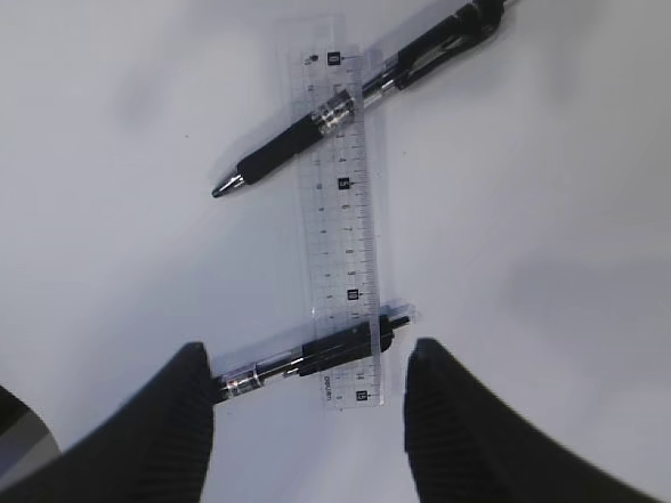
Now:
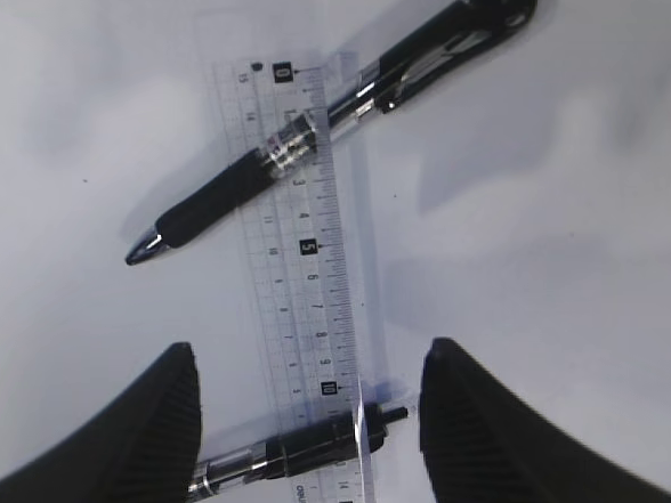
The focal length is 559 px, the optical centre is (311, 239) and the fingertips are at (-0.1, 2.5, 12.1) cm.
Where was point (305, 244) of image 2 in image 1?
[341, 181]
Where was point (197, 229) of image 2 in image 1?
[267, 170]
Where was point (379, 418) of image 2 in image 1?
[389, 324]
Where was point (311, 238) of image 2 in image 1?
[346, 177]
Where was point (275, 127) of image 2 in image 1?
[327, 96]
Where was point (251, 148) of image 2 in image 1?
[309, 112]
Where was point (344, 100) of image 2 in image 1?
[373, 79]
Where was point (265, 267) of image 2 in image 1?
[312, 199]
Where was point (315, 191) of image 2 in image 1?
[351, 142]
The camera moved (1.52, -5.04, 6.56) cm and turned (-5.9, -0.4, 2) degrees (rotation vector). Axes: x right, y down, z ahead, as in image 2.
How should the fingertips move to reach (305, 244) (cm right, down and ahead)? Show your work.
Match in image 1: (341, 181)
Lens distortion: small
Corrected for the turn = (341, 181) rotated by (5.9, 0.4, -2) degrees = (342, 121)
Parallax in y = 121 - 244 = -123 px
Pixels from centre = 121 - 239 = -118 px
Depth = (focal length * move down - pixels from centre * move ahead) / parallax = (559 * (-5.04) - (-118) * 6.56) / (-123) = (-2817.36 - (-774.08)) / (-123) = -2043.28 / (-123) = 16.6 cm
Right of the camera = (x - centre x) * depth / focal length = (305 - 311) * 16.6 / 559 = -0.2 cm
Down from the camera = (y - centre y) * depth / focal length = (244 - 239) * 16.6 / 559 = 0.1 cm
From the fingertips = (right, down, depth) - fingertips = (-0.2, 0.1, 16.6) - (-0.1, 2.5, 12.1) = (-0.1, -2.4, 4.5) cm
Between the fingers? no
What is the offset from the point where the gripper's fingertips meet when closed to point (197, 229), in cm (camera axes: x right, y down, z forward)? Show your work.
Match in image 1: (267, 170)
Lens distortion: small
Corrected for the turn = (267, 170) rotated by (5.9, 0.4, -2) degrees = (267, 112)
Parallax in y = 112 - 229 = -117 px
Pixels from centre = 112 - 239 = -127 px
Depth = (focal length * move down - pixels from centre * move ahead) / parallax = (559 * (-5.04) - (-127) * 6.56) / (-117) = (-2817.36 - (-833.12)) / (-117) = -1984.24 / (-117) = 17.0 cm
Right of the camera = (x - centre x) * depth / focal length = (197 - 311) * 17.0 / 559 = -3.5 cm
Down from the camera = (y - centre y) * depth / focal length = (229 - 239) * 17.0 / 559 = -0.3 cm
From the fingertips = (right, down, depth) - fingertips = (-3.5, -0.3, 17.0) - (-0.1, 2.5, 12.1) = (-3.4, -2.8, 4.9) cm
Between the fingers? no
